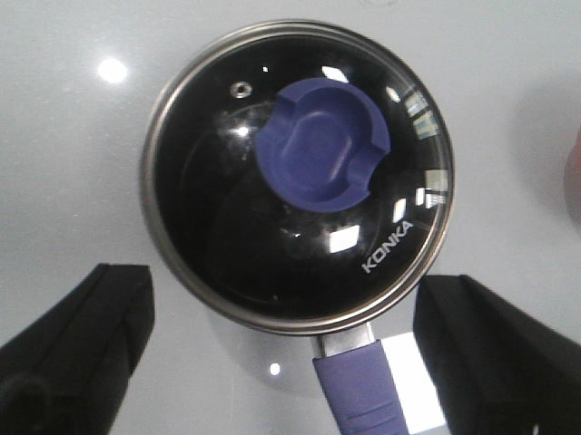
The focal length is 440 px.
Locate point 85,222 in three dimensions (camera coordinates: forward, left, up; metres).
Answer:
(0.304, 0.139, -0.017)

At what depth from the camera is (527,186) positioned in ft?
1.171

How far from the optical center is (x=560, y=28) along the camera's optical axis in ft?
1.275

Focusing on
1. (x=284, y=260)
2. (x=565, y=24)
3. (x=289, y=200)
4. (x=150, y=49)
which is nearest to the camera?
(x=289, y=200)

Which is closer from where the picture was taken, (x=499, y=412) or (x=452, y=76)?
(x=499, y=412)

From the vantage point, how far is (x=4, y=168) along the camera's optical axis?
303 millimetres

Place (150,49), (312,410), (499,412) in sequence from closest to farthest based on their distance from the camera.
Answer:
(499,412) → (312,410) → (150,49)

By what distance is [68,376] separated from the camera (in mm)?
70

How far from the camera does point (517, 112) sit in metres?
0.367

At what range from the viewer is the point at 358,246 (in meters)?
0.229

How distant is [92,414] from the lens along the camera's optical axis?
0.236 feet

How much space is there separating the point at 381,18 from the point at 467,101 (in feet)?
0.318

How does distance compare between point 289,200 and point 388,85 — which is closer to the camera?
point 289,200

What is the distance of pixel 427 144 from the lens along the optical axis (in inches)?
9.98

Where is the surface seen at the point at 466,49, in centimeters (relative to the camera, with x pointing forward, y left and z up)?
(37.1, -14.5, 12.3)

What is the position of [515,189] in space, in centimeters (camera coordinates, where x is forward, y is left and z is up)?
(35.5, -17.7, 0.6)

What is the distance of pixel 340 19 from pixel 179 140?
0.195 metres

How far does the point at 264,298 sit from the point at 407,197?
9.3cm

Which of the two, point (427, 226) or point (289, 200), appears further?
point (427, 226)

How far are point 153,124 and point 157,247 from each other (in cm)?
6.5

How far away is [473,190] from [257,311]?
0.213 metres

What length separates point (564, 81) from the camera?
14.92 inches

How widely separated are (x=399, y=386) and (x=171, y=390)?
0.514ft
